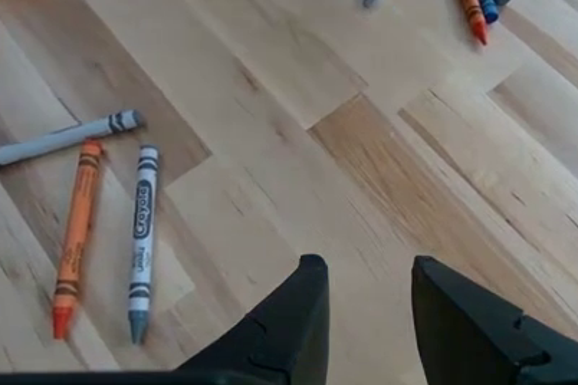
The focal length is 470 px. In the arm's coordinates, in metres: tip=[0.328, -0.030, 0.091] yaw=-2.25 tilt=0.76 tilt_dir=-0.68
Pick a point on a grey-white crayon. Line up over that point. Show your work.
Grey-white crayon: at (5, 154)
Going straight down, the gripper lands at: (357, 328)
Error right in the picture ≈ -0.169 m
Error up in the picture ≈ 0.078 m
Picture right, in the arm's axes = (cos(yaw), sin(yaw)) = (cos(-2.25), sin(-2.25)) = (-0.628, -0.778)
Picture up, in the arm's axes = (-sin(yaw), cos(yaw)) = (0.778, -0.628)
Move = error right × picture right + error up × picture up = -0.169 × (-0.628, -0.778) + 0.078 × (0.778, -0.628) = (0.167, 0.082) m
Goal = tip + move = (0.328, -0.030) + (0.167, 0.082) = (0.495, 0.052) m
Distance to move = √(0.167² + 0.082²) = 0.186 m
Lined up before moving (within 0.02 m)? 0.186 ≥ 0.02, so no
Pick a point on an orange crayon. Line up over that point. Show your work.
Orange crayon: at (91, 150)
Going straight down, the gripper lands at: (357, 328)
Error right in the picture ≈ -0.128 m
Error up in the picture ≈ 0.083 m
Picture right, in the arm's axes = (cos(yaw), sin(yaw)) = (cos(-2.25), sin(-2.25)) = (-0.628, -0.778)
Picture up, in the arm's axes = (-sin(yaw), cos(yaw)) = (0.778, -0.628)
Move = error right × picture right + error up × picture up = -0.128 × (-0.628, -0.778) + 0.083 × (0.778, -0.628) = (0.145, 0.047) m
Goal = tip + move = (0.328, -0.030) + (0.145, 0.047) = (0.473, 0.017) m
Distance to move = √(0.145² + 0.047²) = 0.152 m
Lined up before moving (within 0.02 m)? 0.152 ≥ 0.02, so no
